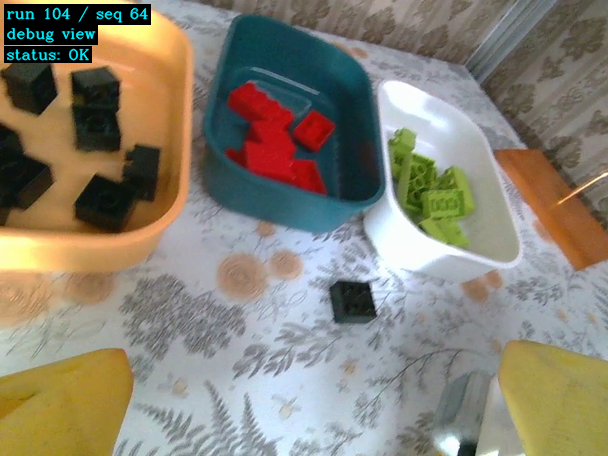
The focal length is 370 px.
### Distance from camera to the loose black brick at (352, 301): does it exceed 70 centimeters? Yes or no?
No

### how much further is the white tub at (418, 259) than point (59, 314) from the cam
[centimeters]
12

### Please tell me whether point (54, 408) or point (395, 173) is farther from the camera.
point (395, 173)

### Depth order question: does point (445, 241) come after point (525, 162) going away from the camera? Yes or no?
No

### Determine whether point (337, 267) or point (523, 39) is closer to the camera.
point (337, 267)

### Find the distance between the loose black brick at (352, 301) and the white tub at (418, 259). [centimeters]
9

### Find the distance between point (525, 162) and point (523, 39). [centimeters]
30

